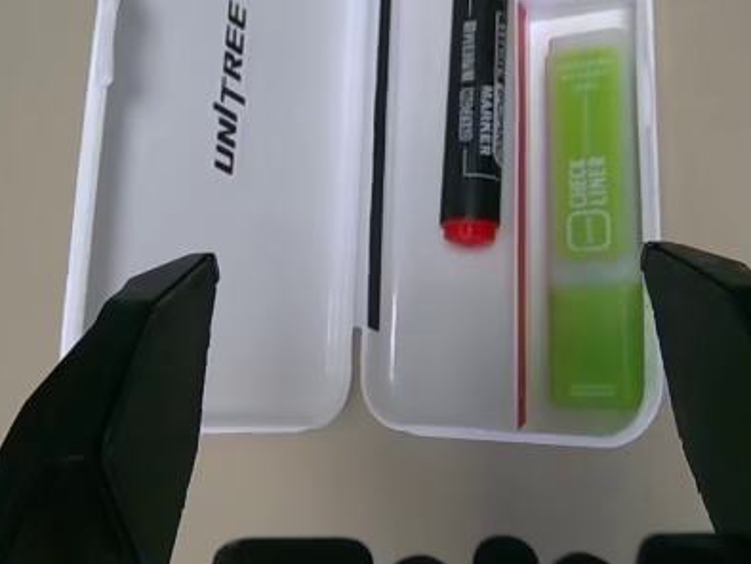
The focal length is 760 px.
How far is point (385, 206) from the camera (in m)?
0.24
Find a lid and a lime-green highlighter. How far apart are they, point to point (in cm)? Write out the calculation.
Lid: pixel (227, 147), depth ≈ 21.9 cm
Lime-green highlighter: pixel (595, 300), depth ≈ 20.9 cm
Gap across the image ≈ 11.3 cm
Depth gap = 21.9 - 20.9 = 1.0 cm
Distance = √(gap across the image² + depth gap²) = √(11.3² + 1.0²) = 11.3 cm
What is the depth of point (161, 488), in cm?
9.6
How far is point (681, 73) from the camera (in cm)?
22.5
